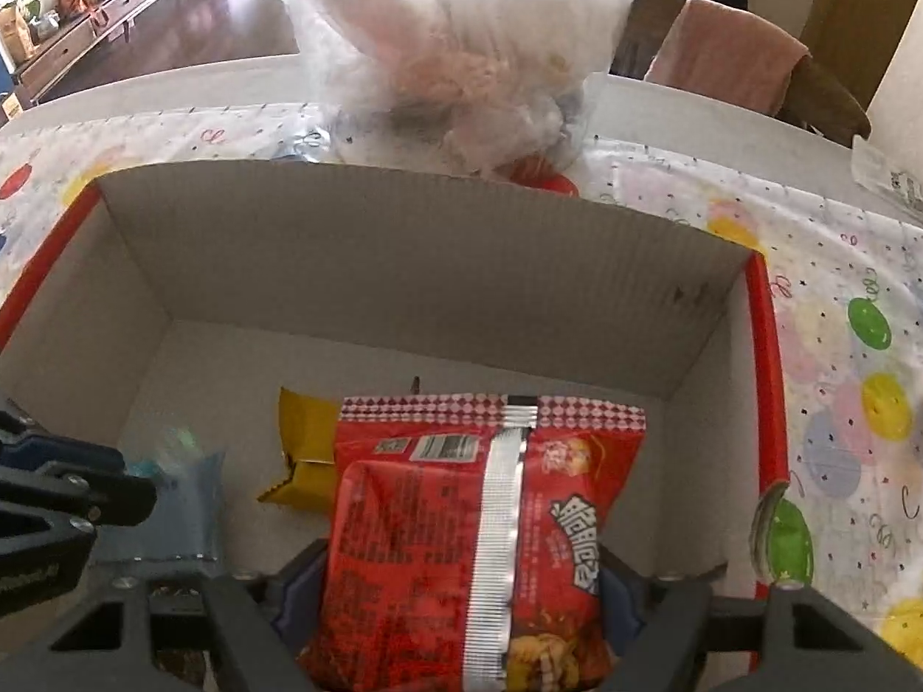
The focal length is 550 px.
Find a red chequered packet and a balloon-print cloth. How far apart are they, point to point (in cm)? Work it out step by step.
Red chequered packet: at (461, 584), depth ≈ 11.9 cm
Balloon-print cloth: at (879, 301), depth ≈ 29.8 cm
Gap across the image ≈ 31.9 cm
Depth gap = 29.8 − 11.9 = 17.9 cm
Distance = √(gap across the image² + depth gap²) = √(31.9² + 17.9²) = 36.6 cm
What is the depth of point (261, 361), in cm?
27.0
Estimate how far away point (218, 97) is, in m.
0.400
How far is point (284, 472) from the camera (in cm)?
24.3
